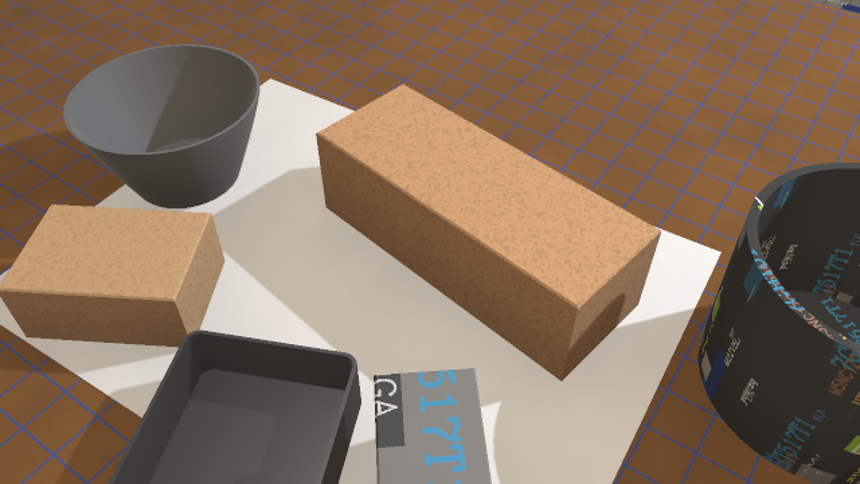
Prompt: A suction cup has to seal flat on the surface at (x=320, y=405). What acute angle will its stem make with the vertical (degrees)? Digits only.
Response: 0

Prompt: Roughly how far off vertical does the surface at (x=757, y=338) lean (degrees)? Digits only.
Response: 1

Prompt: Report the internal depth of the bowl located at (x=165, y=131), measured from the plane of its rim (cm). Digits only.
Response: 4.7

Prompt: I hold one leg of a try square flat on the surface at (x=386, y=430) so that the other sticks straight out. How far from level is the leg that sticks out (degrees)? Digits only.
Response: 90

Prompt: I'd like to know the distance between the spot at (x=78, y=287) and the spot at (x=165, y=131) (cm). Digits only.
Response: 13.3

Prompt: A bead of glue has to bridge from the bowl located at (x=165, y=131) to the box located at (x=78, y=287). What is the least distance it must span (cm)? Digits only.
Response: 2.0

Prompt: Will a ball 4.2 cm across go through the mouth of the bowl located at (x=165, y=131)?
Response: Yes.

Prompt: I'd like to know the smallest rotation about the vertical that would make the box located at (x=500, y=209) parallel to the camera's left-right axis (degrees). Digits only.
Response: 44

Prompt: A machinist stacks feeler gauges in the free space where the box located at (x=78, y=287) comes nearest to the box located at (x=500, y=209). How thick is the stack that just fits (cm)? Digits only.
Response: 5.7

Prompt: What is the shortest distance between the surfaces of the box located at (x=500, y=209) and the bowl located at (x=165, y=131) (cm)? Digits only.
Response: 3.5

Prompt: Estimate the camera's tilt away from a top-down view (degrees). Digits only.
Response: 44

